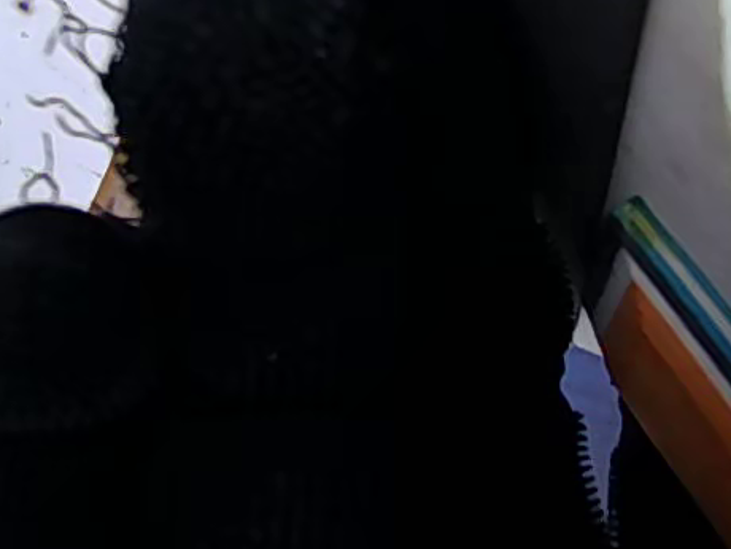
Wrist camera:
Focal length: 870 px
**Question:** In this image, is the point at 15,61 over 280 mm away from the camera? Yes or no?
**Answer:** Yes.

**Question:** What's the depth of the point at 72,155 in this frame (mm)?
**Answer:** About 417 mm.

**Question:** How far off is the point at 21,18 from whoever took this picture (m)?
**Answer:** About 0.337 m.

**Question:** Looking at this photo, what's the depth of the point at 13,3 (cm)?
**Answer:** About 32.7 cm.

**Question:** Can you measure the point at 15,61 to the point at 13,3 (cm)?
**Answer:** About 2.5 cm.

